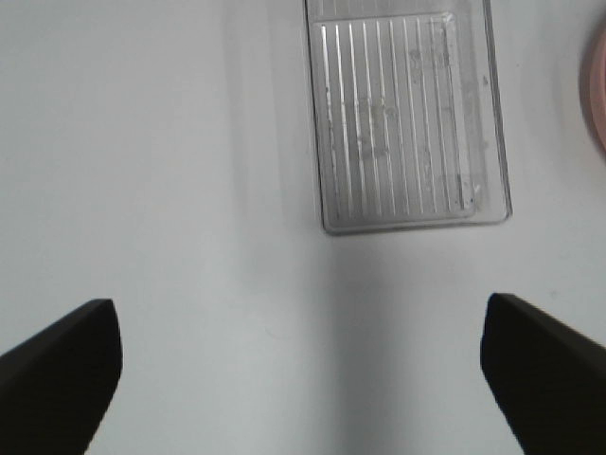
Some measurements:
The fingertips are 24.9 centimetres off the table.
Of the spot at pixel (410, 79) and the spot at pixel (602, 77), the spot at pixel (410, 79) is lower.
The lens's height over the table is 37.2 centimetres.
